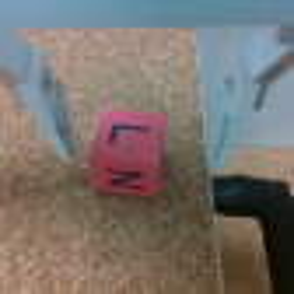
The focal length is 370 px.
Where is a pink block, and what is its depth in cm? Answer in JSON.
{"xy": [127, 152], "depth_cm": 18.3}
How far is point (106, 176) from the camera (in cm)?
19.5
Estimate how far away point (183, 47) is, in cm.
29.0
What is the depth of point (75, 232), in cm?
19.5
